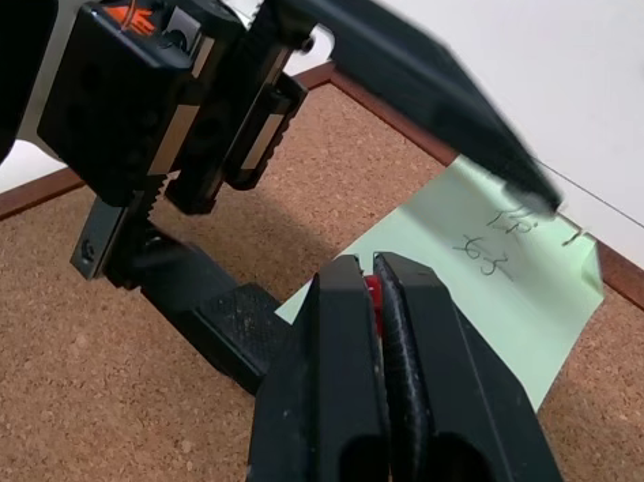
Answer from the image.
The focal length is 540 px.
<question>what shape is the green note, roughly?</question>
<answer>roughly rectangular</answer>
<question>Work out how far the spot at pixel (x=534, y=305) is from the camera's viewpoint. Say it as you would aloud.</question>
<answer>One hundred twenty-four millimetres.</answer>
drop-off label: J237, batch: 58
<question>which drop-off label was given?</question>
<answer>J237</answer>
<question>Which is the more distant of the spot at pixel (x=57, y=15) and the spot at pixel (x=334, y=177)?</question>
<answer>The spot at pixel (x=334, y=177).</answer>
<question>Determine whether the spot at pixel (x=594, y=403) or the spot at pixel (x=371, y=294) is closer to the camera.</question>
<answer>The spot at pixel (x=371, y=294).</answer>
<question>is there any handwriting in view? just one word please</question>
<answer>yes</answer>
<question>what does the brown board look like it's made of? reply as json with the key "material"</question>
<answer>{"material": "cork"}</answer>
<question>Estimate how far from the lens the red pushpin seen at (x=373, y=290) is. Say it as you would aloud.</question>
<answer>Eighty-six millimetres.</answer>
